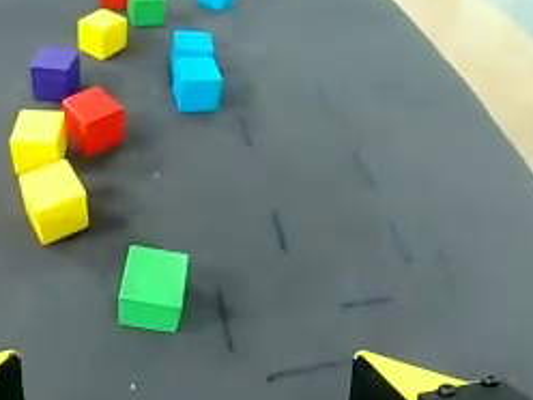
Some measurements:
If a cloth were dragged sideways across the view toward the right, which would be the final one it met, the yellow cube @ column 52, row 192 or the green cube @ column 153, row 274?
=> The green cube
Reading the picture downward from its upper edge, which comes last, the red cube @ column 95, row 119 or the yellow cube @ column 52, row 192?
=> The yellow cube
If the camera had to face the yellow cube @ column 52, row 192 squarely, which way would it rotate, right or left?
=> Left
